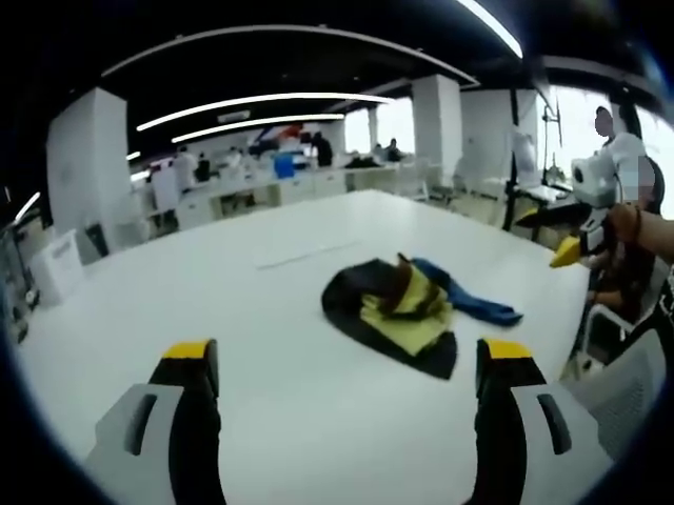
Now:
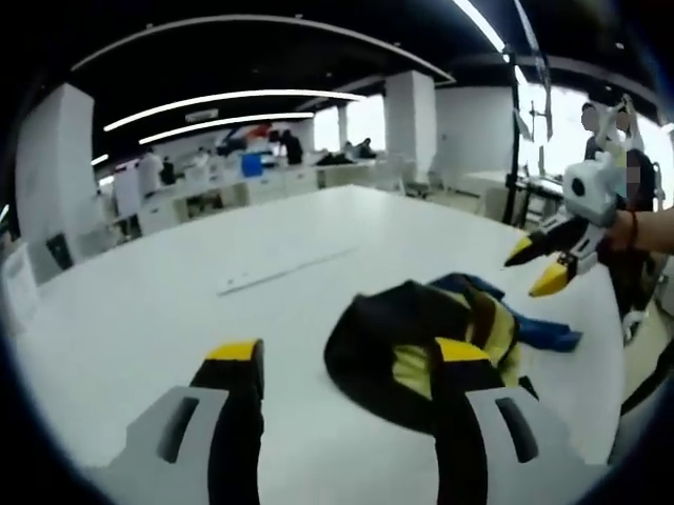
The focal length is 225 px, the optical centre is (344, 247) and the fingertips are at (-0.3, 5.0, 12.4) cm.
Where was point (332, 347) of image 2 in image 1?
[327, 295]
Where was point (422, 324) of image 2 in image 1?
[377, 283]
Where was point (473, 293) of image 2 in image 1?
[402, 262]
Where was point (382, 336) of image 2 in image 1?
[356, 289]
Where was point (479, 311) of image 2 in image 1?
[401, 273]
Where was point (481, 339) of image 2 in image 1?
[402, 290]
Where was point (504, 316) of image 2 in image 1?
[419, 278]
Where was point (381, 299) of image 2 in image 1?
[358, 268]
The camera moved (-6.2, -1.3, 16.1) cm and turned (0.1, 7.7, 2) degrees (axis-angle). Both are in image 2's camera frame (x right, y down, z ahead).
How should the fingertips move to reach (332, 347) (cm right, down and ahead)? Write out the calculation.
Match in image 1: (327, 295)
Lens distortion: too large to triangulate
Depth ≈ 19.5 cm
Right of the camera ≈ -1.1 cm
Down from the camera ≈ 9.3 cm
From the fingertips = (right, down, depth) - fingertips = (-1.1, 9.3, 19.5) - (-0.3, 5.0, 12.4) = (-0.8, 4.3, 7.1) cm
Would the fingertips close on that exact spot? no
